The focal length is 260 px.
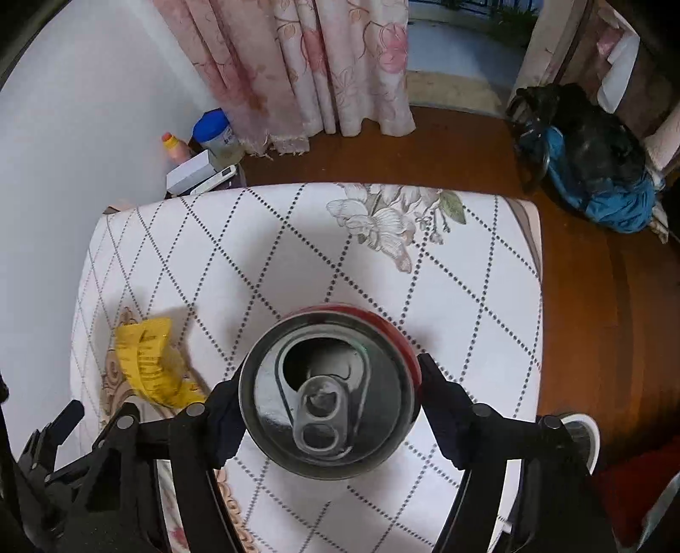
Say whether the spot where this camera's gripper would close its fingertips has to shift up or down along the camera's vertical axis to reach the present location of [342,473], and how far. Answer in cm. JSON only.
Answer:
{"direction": "down", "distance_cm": 2.4}

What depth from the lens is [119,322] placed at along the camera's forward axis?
213 millimetres

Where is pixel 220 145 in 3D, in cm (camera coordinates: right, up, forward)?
(-35.8, 43.7, 65.6)

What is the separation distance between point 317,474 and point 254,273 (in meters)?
0.160

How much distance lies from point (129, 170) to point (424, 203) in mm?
787

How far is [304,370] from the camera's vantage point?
0.080 meters

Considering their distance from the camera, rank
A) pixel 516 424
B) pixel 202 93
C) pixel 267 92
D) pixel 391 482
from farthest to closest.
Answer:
pixel 202 93 → pixel 267 92 → pixel 391 482 → pixel 516 424

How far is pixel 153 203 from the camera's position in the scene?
24.0cm

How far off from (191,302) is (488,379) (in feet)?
0.806

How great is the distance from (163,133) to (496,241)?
94.1 centimetres

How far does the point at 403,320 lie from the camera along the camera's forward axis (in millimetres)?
177

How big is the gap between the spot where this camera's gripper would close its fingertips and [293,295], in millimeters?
78

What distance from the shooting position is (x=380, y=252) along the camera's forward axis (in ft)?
0.621

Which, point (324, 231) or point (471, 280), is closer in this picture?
point (471, 280)

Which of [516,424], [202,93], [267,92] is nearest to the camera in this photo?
[516,424]

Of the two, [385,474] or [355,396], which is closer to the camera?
[355,396]

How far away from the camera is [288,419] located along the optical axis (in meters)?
0.076

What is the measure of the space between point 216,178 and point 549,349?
3.463ft

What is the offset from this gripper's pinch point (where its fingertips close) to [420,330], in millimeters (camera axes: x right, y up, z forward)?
(56, 8, 44)

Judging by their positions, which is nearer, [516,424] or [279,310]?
[516,424]

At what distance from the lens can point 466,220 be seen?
18.6 cm

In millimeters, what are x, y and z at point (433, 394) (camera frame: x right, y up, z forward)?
(35, -38, 85)

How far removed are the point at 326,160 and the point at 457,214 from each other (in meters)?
0.642

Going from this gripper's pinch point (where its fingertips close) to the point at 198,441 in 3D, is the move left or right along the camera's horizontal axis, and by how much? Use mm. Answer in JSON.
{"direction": "left", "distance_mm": 43}

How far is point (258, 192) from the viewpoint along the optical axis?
218 millimetres

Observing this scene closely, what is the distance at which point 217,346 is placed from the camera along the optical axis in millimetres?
191

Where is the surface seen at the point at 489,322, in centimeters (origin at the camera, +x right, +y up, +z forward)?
(11.0, -2.4, 16.7)
